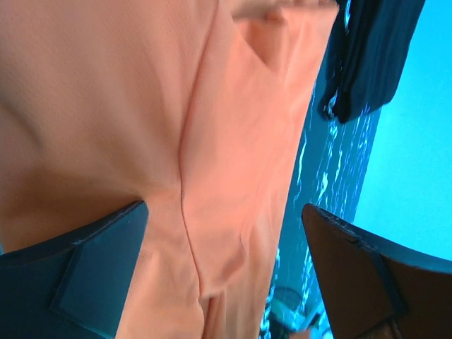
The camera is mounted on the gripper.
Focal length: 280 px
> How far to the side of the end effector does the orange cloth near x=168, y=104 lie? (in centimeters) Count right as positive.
-2.7
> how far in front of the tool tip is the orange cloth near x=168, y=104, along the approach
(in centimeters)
3.1
